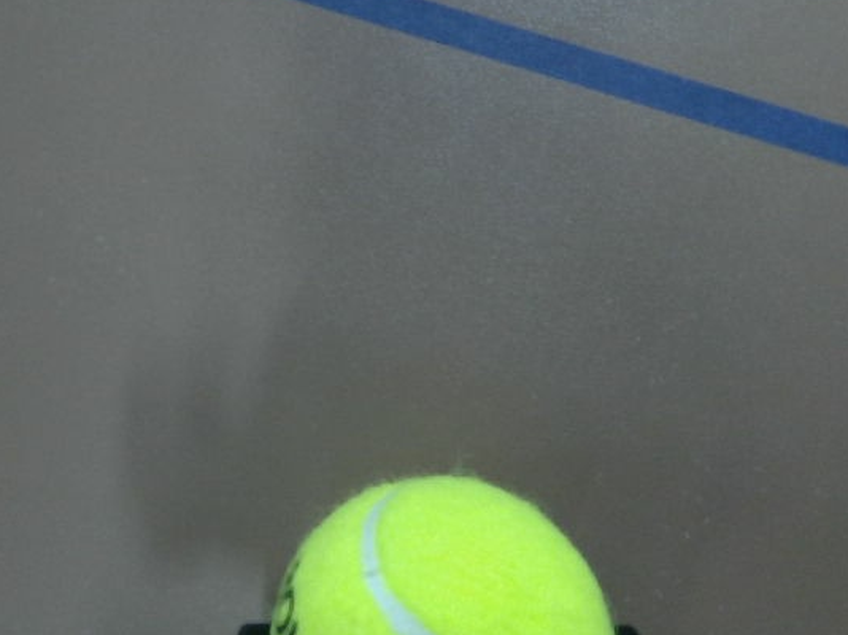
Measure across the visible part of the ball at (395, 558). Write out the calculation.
True size ≈ 5.5 cm
Edges: (294, 558), (582, 558)
Apparent size = 582 - 294 = 288 px
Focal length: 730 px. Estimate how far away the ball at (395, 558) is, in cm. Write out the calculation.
Depth = focal length × true size / apparent size = 730 × 5.5 / 288 = 13.9 cm
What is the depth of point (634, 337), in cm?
18.7
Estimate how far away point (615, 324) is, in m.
0.19
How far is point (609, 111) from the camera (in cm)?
19.2
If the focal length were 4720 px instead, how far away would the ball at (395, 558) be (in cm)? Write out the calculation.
Depth = focal length × true size / apparent size = 4720 × 5.5 / 288 = 90.1 cm
